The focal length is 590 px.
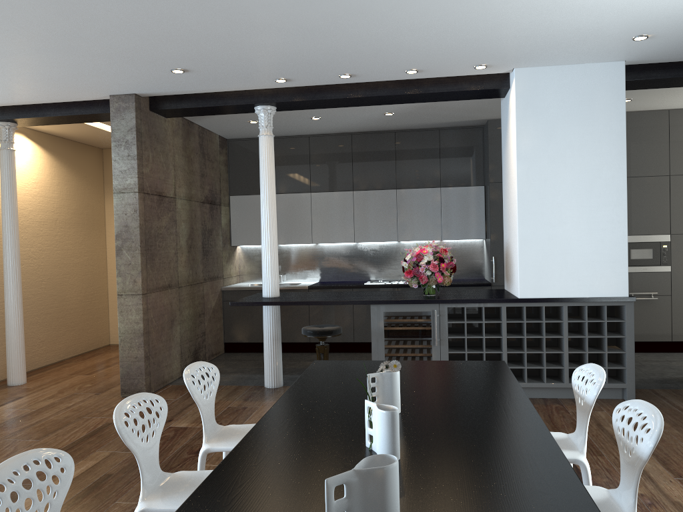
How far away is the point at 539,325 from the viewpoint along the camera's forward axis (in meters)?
5.55

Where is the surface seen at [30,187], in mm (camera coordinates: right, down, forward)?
(-3850, -846, 7318)

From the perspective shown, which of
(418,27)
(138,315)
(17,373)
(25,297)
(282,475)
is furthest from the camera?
(25,297)

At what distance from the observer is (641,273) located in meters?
7.30

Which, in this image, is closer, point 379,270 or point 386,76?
point 386,76

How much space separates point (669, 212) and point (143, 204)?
20.1 feet

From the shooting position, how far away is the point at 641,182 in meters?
7.28

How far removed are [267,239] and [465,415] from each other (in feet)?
12.6

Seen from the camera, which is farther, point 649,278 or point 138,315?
point 649,278

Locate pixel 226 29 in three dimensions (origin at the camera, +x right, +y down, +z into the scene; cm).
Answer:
(-80, -158, 413)

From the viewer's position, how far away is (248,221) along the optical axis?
844 centimetres

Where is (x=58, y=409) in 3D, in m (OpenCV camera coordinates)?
(-2.65, 1.43, 5.53)

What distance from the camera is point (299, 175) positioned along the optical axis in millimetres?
8308

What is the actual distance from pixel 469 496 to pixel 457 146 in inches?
264

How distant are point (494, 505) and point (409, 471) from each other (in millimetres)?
341

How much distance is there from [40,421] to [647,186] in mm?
7102

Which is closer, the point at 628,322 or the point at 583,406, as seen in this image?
the point at 583,406

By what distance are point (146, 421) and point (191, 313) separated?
4.53 metres

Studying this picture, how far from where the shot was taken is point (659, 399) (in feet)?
17.4

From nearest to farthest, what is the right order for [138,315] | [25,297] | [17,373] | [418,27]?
[418,27] < [138,315] < [17,373] < [25,297]

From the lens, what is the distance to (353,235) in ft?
27.0

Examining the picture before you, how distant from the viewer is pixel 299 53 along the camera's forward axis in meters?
4.69

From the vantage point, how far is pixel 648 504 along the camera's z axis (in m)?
3.26
